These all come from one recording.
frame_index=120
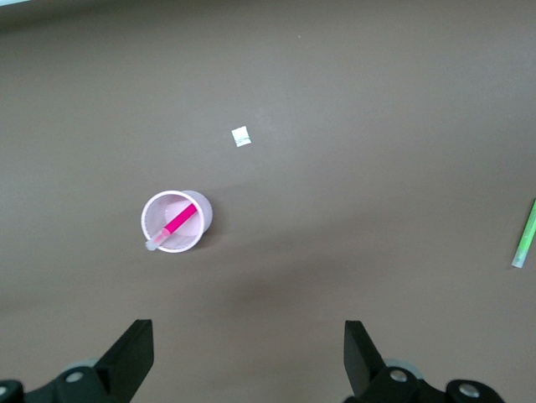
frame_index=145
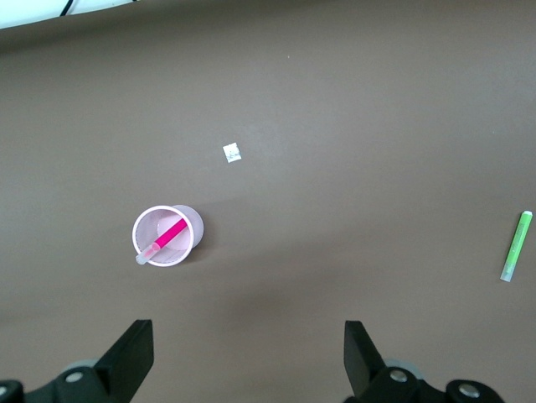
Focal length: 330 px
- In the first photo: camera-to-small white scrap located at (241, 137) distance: 21.4 inches
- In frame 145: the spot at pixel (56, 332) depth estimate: 22.6 inches
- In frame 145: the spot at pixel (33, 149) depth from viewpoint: 21.7 inches
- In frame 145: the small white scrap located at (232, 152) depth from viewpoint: 22.0 inches
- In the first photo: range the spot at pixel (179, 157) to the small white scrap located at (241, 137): 4.3 inches
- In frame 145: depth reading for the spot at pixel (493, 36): 21.8 inches
